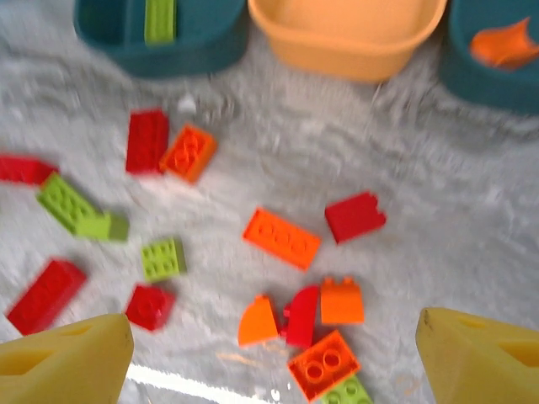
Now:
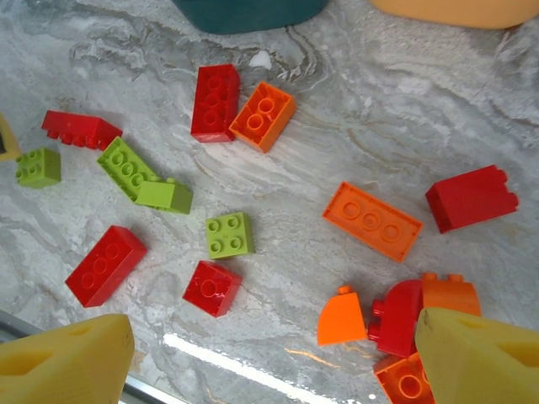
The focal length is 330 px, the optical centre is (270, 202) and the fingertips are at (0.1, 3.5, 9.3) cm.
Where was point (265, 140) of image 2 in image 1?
[192, 174]
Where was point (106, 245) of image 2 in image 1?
[46, 276]
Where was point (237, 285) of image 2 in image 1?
[171, 303]
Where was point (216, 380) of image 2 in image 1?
[155, 391]
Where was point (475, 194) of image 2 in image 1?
[355, 215]
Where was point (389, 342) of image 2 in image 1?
[295, 337]
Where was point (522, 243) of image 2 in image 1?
[397, 249]
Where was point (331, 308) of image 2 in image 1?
[248, 314]
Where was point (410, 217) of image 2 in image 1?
[311, 234]
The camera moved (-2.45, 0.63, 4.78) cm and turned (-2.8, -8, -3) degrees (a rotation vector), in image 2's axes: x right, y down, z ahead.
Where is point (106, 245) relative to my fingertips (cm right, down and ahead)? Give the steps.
In image 1: (46, 276)
Lens distortion: small
Without the rotation = (46, 276) rotated by (2.8, 8, 3) degrees = (107, 245)
Parallax in x = 107 - 106 = 1 px, too small to triangulate
Depth by eye: about 27.3 cm
Right of the camera = (x - centre x) * depth / focal length = (106 - 270) * 27.3 / 330 = -13.6 cm
Down from the camera = (y - centre y) * depth / focal length = (245 - 202) * 27.3 / 330 = 3.6 cm
From the fingertips = (right, down, depth) - fingertips = (-13.6, 3.6, 27.3) - (0.1, 3.5, 9.3) = (-13.7, 0.1, 18.0) cm
Between the fingers? no
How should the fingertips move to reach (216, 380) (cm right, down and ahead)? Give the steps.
In image 1: (155, 391)
Lens distortion: small
Without the rotation = (155, 391) rotated by (2.8, 8, 3) degrees = (198, 359)
Parallax in y = 359 - 380 = -21 px
Pixels from centre = 359 - 202 = 157 px
Depth = (focal length * move down - pixels from centre * move ahead) / parallax = (330 * 0.63 - 157 * 4.78) / (-21) = (207.9 - 750.46) / (-21) = -542.56 / (-21) = 25.8 cm
Right of the camera: about -4.3 cm
Down from the camera: about 14.1 cm
From the fingertips = (right, down, depth) - fingertips = (-4.3, 14.1, 25.8) - (0.1, 3.5, 9.3) = (-4.4, 10.6, 16.5) cm
Between the fingers? no
